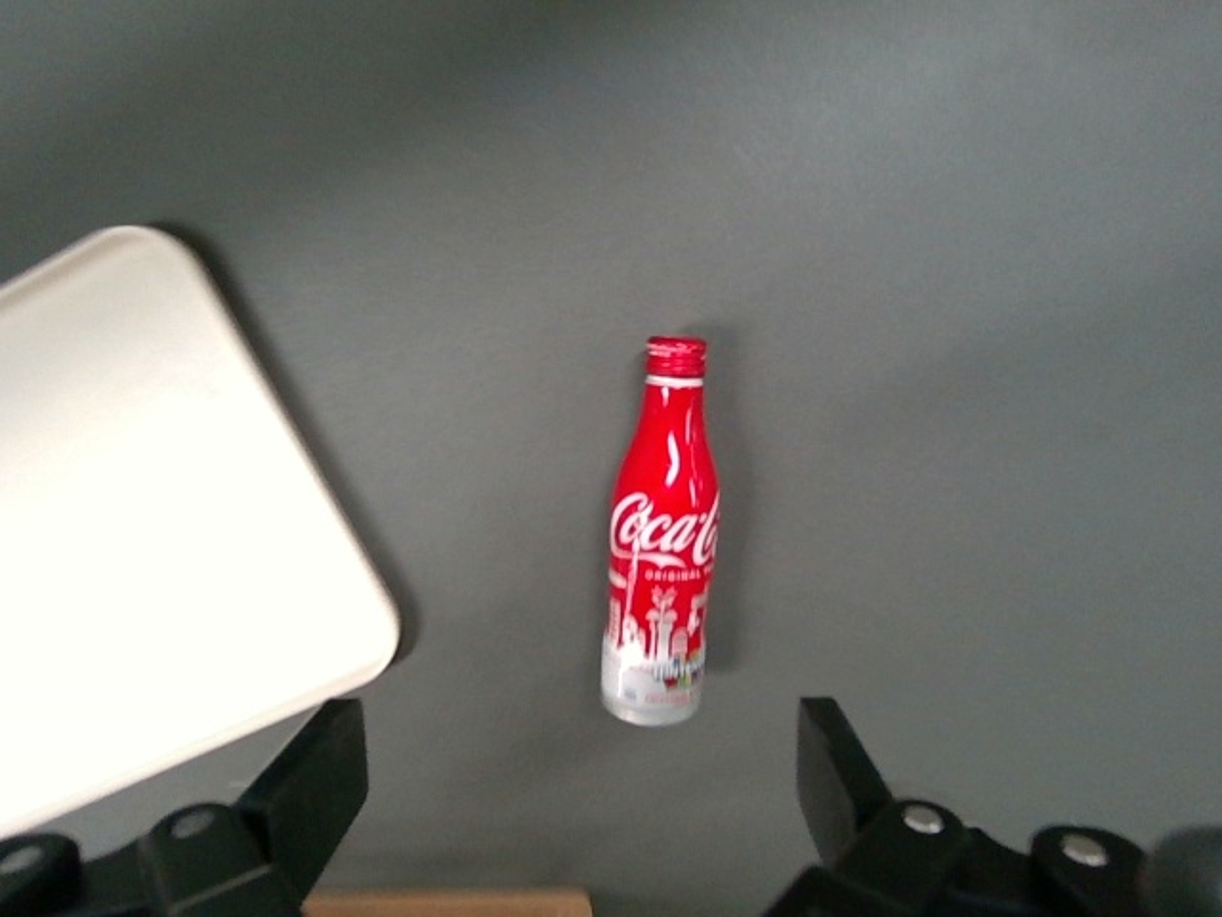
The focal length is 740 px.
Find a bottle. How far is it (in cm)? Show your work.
Location: (661, 545)
Edge pixels: (651, 727), (676, 336)
Size in the image = √((676 - 651)² + (727 - 336)²) = 392 px
Actual size ≈ 18.3 cm
Depth = focal length × actual size / size in the image = 740 × 18.3 / 392 = 34.5 cm
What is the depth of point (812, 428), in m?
0.368
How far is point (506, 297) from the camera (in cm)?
36.1
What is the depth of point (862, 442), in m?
0.368
